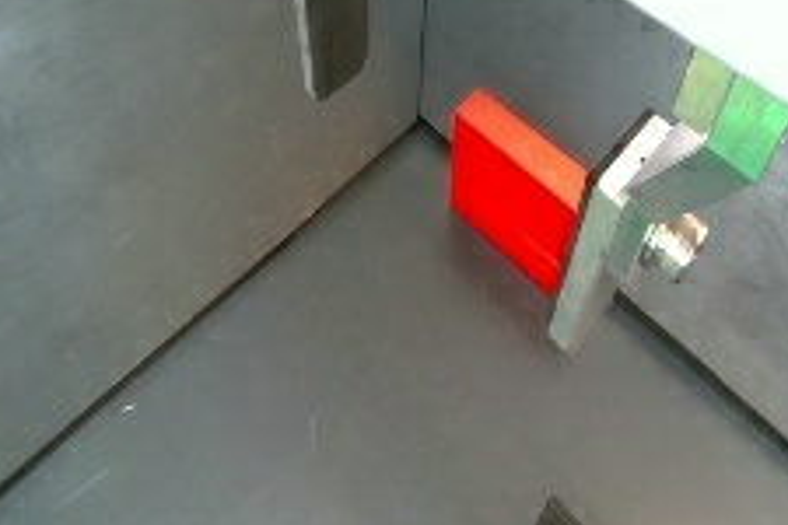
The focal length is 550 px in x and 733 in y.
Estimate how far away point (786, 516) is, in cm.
28.3
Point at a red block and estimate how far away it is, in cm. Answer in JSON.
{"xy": [520, 190], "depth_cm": 32.3}
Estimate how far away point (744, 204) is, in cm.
30.3
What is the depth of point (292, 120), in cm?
35.7
